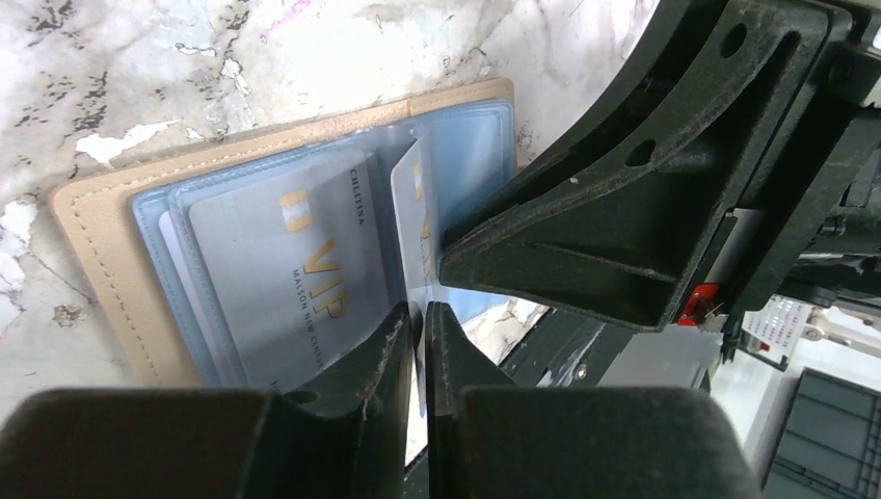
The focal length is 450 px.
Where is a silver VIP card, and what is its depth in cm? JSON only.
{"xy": [286, 229], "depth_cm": 12.5}
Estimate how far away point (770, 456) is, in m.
2.104
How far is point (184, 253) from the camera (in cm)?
10.7
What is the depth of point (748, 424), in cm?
223.5
